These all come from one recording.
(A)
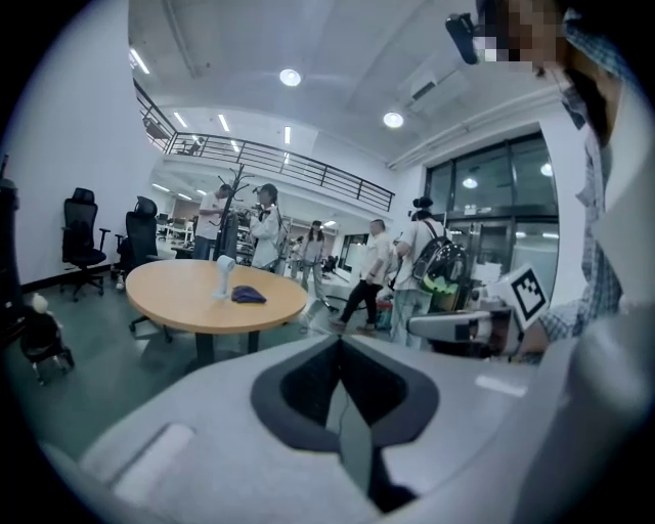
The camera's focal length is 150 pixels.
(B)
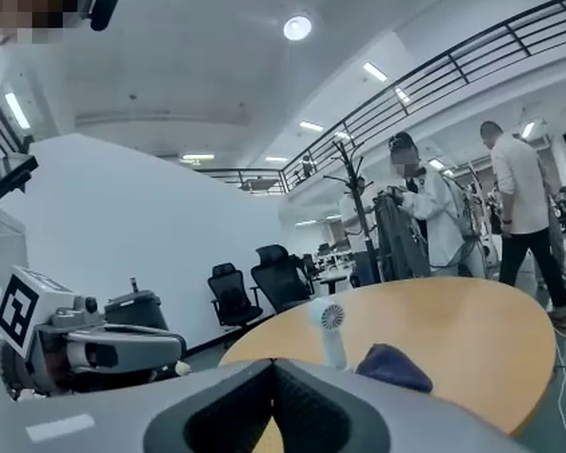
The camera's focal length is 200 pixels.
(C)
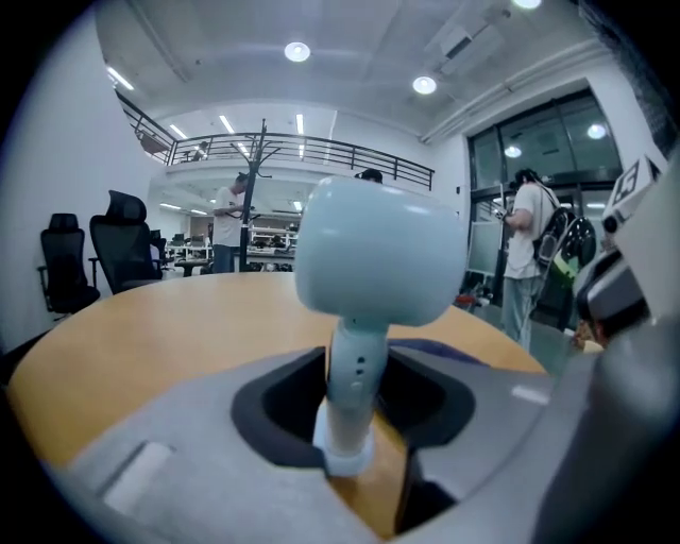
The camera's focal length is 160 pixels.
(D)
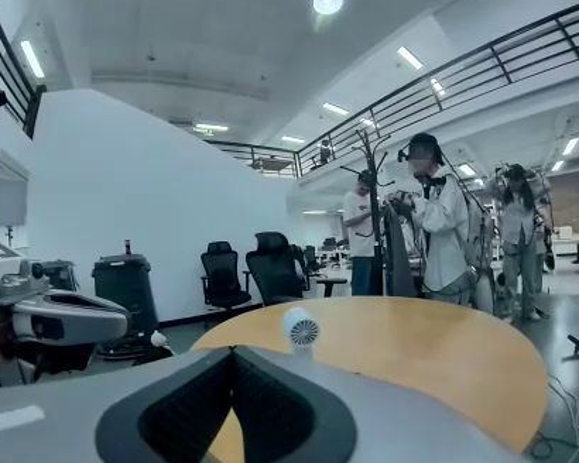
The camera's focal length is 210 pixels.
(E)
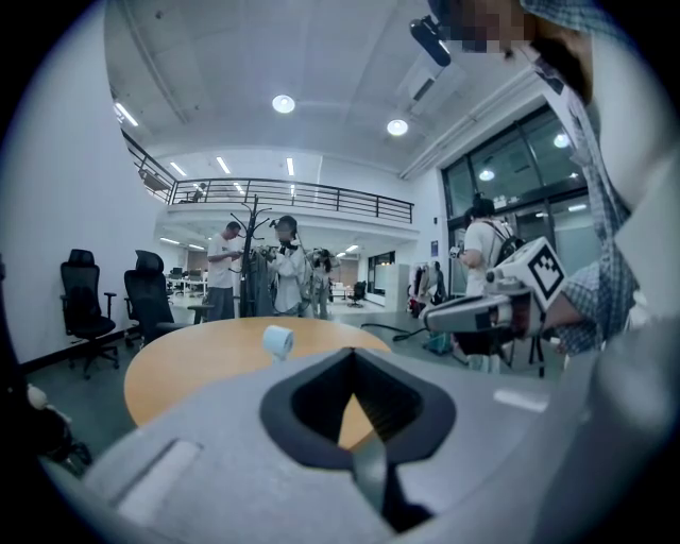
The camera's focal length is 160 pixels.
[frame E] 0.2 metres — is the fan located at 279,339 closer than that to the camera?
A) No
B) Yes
A)
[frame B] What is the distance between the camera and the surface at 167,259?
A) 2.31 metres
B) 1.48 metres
A)
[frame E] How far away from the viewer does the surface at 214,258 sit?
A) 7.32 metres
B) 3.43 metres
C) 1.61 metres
C)
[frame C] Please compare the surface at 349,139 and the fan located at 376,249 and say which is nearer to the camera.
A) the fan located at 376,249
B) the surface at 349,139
A)
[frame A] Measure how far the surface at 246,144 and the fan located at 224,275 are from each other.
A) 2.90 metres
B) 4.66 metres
B)
